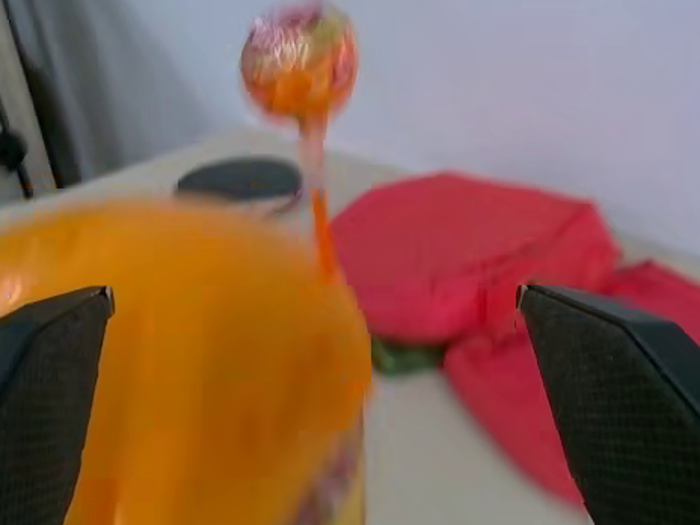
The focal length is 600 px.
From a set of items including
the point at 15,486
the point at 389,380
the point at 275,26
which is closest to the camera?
the point at 15,486

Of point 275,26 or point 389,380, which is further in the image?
point 389,380

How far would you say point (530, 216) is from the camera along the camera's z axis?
1.663 feet

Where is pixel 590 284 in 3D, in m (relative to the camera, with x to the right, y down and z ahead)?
(0.187, 0.017, 0.485)

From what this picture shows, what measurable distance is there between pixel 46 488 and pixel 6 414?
0.015m

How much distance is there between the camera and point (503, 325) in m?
0.451

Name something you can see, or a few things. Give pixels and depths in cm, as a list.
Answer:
- orange lollipop (296, 59): 14.3 cm

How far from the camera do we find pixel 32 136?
1045 mm

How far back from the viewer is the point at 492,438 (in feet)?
1.217

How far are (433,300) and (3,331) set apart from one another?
38.2cm

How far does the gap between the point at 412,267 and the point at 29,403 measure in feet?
1.378

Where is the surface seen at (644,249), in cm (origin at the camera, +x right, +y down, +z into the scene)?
(25.8, -1.1, 54.7)

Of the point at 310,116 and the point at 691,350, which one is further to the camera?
the point at 310,116

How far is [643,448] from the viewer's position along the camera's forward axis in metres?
0.074

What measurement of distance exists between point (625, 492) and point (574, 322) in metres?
0.024

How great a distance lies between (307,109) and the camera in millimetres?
150

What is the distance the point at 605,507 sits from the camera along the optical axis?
8.2 centimetres

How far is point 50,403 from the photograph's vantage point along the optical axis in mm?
73
